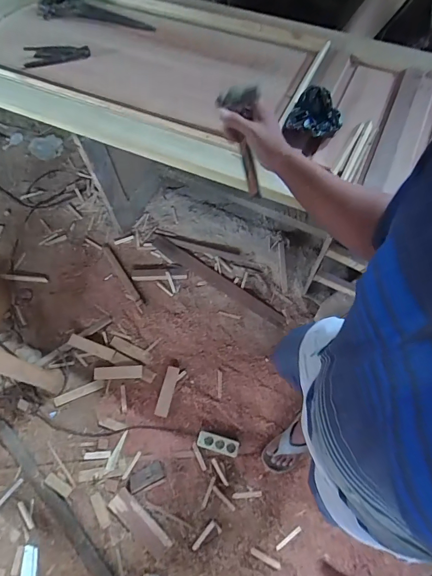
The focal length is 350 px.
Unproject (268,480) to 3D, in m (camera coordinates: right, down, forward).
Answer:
(0.205, 0.757, 1.375)

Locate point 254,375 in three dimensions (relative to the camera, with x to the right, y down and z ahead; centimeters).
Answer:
(16.9, 38.6, 154.0)

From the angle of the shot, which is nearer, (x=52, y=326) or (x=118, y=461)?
(x=118, y=461)

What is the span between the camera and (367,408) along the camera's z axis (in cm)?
32.7

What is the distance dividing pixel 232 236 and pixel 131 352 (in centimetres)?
79.3

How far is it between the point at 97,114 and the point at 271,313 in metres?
1.085

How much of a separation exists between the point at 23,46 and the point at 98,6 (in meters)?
0.347

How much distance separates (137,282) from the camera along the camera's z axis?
1.718 meters

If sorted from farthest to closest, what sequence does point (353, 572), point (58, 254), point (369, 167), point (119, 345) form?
point (58, 254) > point (119, 345) > point (353, 572) > point (369, 167)

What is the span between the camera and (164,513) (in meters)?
1.317

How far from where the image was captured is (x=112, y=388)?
1505 mm

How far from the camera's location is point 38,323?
5.445 ft

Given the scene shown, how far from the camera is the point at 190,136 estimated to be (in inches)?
40.01

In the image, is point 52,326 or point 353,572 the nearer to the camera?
point 353,572

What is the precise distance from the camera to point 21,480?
4.448 feet

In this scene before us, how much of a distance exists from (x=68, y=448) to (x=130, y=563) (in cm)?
47.3

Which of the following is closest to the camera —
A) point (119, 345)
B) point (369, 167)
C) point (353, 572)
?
point (369, 167)

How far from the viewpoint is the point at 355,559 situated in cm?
124.6

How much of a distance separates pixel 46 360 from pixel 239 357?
2.777ft

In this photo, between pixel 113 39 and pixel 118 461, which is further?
pixel 118 461

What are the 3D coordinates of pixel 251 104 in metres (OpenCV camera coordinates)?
(0.065, -0.333, 0.634)

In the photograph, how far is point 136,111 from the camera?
41.80 inches

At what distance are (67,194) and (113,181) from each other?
0.554 m
